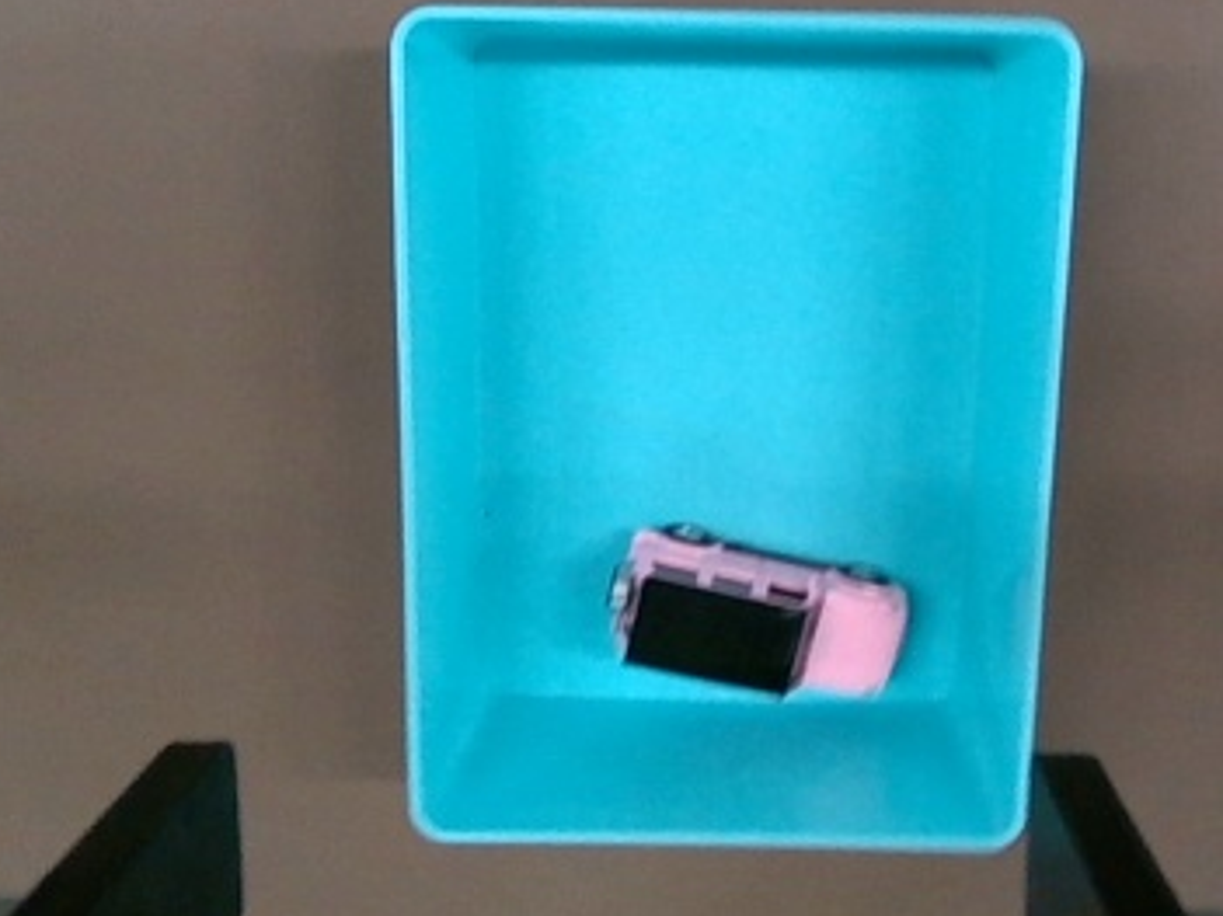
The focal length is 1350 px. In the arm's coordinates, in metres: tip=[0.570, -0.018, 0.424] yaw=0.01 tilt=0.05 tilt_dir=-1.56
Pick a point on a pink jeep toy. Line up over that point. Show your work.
Pink jeep toy: at (705, 607)
Where the gripper would land: (698, 273)
Offset right in the image ~ 0.003 m
Offset up in the image ~ -0.134 m
Image right, in the arm's axes = (cos(yaw), sin(yaw)) = (cos(0.01), sin(0.01)) = (1.000, 0.010)
Image up, in the arm's axes = (-sin(yaw), cos(yaw)) = (-0.010, 1.000)
Move = offset right * image right + offset up * image up = 0.003 * (1.000, 0.010) + (-0.134) * (-0.010, 1.000) = (0.004, -0.134) m
Goal = tip + move = (0.570, -0.018) + (0.004, -0.134) = (0.574, -0.152) m
Distance to move = sqrt(0.004**2 + (-0.134)**2) = 0.134 m
Lined up to begin with (within 0.02 m)? 0.134 >= 0.02, so no
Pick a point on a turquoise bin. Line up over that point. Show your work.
Turquoise bin: at (736, 259)
Where the gripper would land: (698, 273)
Offset right in the image ~ 0.017 m
Offset up in the image ~ 0.006 m
Image right, in the arm's axes = (cos(yaw), sin(yaw)) = (cos(0.01), sin(0.01)) = (1.000, 0.010)
Image up, in the arm's axes = (-sin(yaw), cos(yaw)) = (-0.010, 1.000)
Move = offset right * image right + offset up * image up = 0.017 * (1.000, 0.010) + 0.006 * (-0.010, 1.000) = (0.017, 0.006) m
Goal = tip + move = (0.570, -0.018) + (0.017, 0.006) = (0.587, -0.012) m
Distance to move = sqrt(0.017**2 + 0.006**2) = 0.018 m
Lined up to begin with (within 0.02 m)? 0.018 < 0.02, so yes
